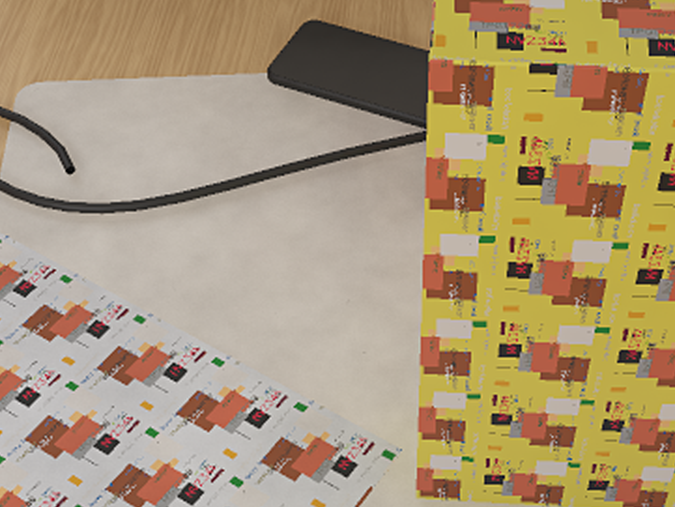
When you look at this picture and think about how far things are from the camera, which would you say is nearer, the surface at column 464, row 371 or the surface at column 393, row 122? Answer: The nearer to the camera, of the surface at column 464, row 371 and the surface at column 393, row 122, is the surface at column 464, row 371.
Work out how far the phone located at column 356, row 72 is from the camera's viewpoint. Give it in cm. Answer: The depth at the phone located at column 356, row 72 is 82.6 centimetres.
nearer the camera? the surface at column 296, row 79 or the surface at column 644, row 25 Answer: Of the surface at column 644, row 25 and the surface at column 296, row 79, the one nearer the lens is the surface at column 644, row 25.
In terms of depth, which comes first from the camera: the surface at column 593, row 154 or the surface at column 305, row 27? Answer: Comparing how far the surface at column 593, row 154 and the surface at column 305, row 27 are from the camera, the nearer is the surface at column 593, row 154.
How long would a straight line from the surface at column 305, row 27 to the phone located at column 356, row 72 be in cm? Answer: The estimated distance from the phone located at column 356, row 72 to the surface at column 305, row 27 is 6.0 centimetres.
